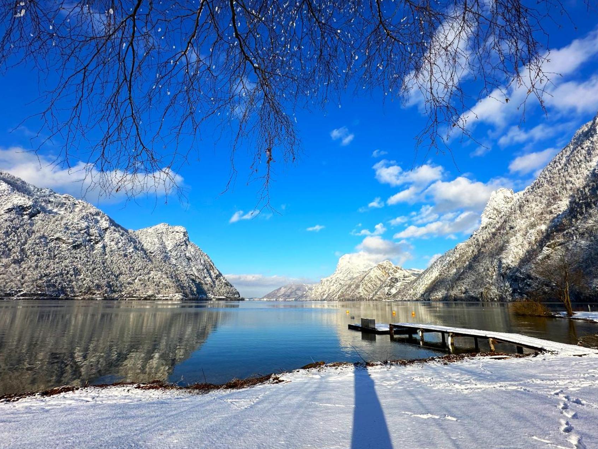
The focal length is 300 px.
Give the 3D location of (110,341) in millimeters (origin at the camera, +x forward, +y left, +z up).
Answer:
(24680, 14966, -9405)

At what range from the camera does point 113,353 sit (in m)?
19.9

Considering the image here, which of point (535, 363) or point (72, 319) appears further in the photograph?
point (72, 319)

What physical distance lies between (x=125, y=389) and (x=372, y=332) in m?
27.0

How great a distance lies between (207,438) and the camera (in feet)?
11.1

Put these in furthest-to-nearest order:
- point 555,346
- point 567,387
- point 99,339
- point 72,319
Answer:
point 72,319, point 99,339, point 555,346, point 567,387

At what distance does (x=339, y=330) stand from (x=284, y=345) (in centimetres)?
1190

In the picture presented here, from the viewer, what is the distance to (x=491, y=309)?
67.5m

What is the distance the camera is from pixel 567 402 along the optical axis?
4.05 metres

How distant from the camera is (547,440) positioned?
273cm

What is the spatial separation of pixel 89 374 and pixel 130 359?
12.1 feet

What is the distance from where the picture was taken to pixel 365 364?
35.3ft

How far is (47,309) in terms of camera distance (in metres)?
62.5

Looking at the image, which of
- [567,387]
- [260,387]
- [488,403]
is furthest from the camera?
[260,387]

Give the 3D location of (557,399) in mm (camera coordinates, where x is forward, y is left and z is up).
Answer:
(4303, -3930, -2657)

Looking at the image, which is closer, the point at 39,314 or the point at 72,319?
the point at 72,319

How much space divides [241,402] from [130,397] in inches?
148

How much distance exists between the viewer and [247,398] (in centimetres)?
611

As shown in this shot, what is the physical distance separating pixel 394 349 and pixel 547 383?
1729cm

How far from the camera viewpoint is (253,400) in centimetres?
587

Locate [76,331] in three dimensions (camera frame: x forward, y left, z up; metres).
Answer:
(29.96, 21.32, -10.42)

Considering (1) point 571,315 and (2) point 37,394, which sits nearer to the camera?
(2) point 37,394

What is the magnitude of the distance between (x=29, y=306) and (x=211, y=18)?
98.4 m
